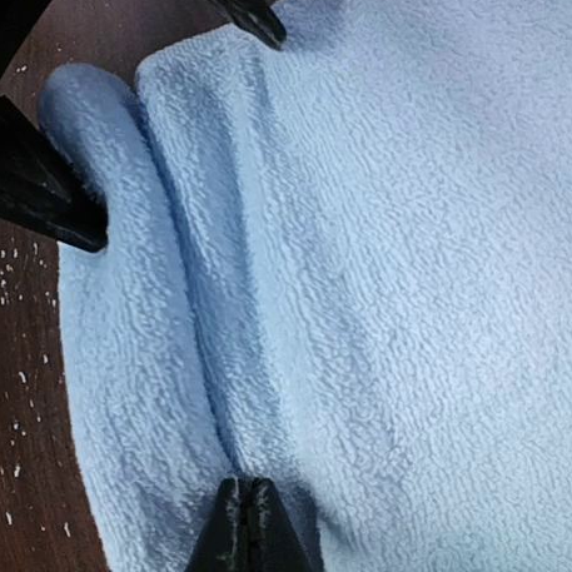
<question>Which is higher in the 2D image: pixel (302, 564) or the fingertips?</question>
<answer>The fingertips</answer>
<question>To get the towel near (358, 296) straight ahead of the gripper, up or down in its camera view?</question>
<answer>Up</answer>
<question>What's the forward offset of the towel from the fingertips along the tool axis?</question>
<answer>1.4 cm</answer>
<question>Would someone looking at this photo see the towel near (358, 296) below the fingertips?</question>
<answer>No</answer>
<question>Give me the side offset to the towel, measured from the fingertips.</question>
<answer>2.2 cm right</answer>
